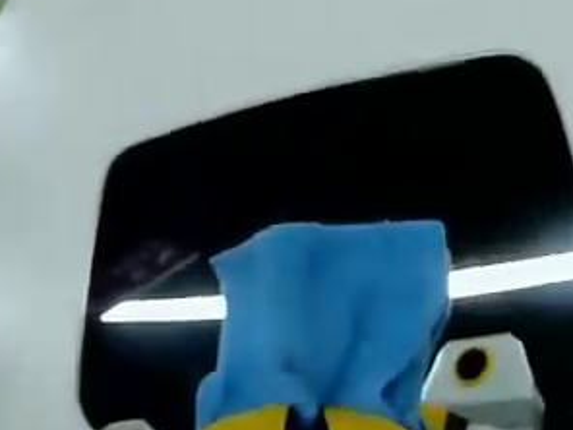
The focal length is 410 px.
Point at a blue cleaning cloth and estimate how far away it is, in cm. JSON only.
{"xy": [337, 308], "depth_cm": 11.3}
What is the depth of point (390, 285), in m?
0.115
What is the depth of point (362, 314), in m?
0.112
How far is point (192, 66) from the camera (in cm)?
23.4
